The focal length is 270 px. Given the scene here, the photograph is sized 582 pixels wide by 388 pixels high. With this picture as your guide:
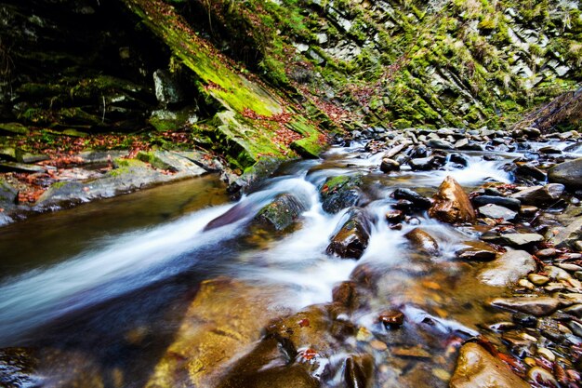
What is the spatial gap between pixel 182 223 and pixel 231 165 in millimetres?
3407

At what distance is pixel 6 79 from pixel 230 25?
30.3 feet

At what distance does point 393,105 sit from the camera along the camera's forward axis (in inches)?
661

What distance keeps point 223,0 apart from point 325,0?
10900 mm

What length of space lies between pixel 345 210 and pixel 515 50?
20335 mm

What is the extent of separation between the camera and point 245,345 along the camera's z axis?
2201mm

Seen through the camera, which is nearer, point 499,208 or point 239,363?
point 239,363

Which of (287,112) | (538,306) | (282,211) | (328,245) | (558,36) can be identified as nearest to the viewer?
(538,306)

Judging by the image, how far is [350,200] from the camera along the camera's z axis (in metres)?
5.32

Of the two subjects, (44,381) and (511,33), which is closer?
(44,381)

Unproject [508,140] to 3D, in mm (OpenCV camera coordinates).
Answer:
(8838, -2195, 10836)

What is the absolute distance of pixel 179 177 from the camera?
761cm

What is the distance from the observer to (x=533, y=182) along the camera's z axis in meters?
5.58

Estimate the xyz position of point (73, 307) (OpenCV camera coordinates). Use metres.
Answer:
(-2.42, 1.26, 2.96)

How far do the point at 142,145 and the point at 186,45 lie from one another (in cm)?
496

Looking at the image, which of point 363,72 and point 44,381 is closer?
point 44,381

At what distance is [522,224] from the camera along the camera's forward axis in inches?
154

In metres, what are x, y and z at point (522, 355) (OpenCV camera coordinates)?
(1.71, 1.20, 1.97)

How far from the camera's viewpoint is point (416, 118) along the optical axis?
1625 centimetres

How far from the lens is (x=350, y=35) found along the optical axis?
20.1 meters

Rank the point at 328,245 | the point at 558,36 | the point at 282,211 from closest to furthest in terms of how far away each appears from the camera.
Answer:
the point at 328,245 → the point at 282,211 → the point at 558,36

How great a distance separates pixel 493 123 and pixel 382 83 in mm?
7050

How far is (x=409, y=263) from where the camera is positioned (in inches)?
131
